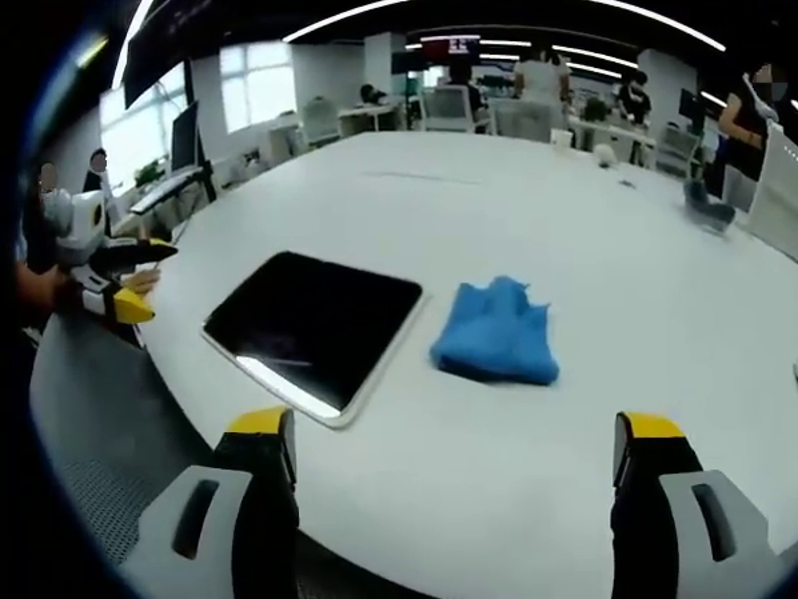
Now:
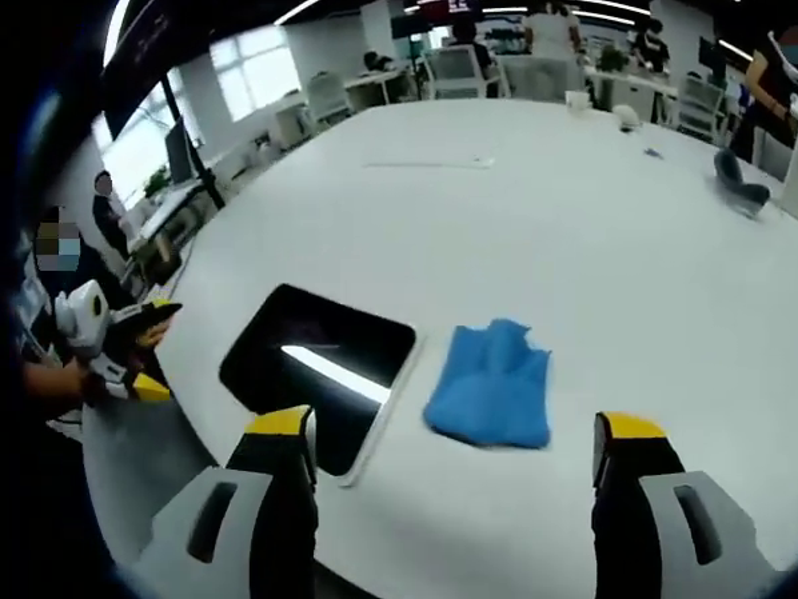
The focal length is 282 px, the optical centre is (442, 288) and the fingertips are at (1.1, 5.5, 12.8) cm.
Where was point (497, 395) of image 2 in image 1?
[504, 332]
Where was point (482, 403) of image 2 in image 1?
[491, 337]
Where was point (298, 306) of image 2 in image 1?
[299, 268]
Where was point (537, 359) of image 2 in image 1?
[536, 311]
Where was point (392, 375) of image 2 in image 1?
[398, 321]
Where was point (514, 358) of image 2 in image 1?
[518, 305]
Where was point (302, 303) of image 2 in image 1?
[304, 266]
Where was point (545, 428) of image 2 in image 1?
[553, 363]
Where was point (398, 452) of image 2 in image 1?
[402, 387]
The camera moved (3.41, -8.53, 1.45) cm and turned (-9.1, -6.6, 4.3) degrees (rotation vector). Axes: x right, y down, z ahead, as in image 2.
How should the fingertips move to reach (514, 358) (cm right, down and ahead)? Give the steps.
Match in image 1: (518, 305)
Lens distortion: small
Without the rotation = (518, 305) rotated by (9.1, 6.6, -4.3) degrees = (554, 253)
Parallax in y = 253 − 358 = -105 px
Pixels from centre = 253 − 288 = -35 px
Depth = (focal length × move down − pixels from centre × move ahead) ÷ parallax = (282 × (-8.53) − (-35) × 1.45) ÷ (-105) = (-2405.46 − (-50.75)) ÷ (-105) = -2354.71 ÷ (-105) = 22.4 cm
Right of the camera ≈ 6.0 cm
Down from the camera ≈ 5.9 cm
From the fingertips = (right, down, depth) − fingertips = (6.0, 5.9, 22.4) − (1.1, 5.5, 12.8) = (4.9, 0.4, 9.6) cm
Would closing now pinch that exact spot? no
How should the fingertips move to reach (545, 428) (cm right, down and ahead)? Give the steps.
Match in image 1: (553, 363)
Lens distortion: too large to triangulate
Estimated depth ≈ 17.8 cm
Right of the camera ≈ 7.5 cm
Down from the camera ≈ 10.3 cm
From the fingertips = (right, down, depth) − fingertips = (7.5, 10.3, 17.8) − (1.1, 5.5, 12.8) = (6.4, 4.8, 5.0) cm
Would closing now pinch that exact spot? no
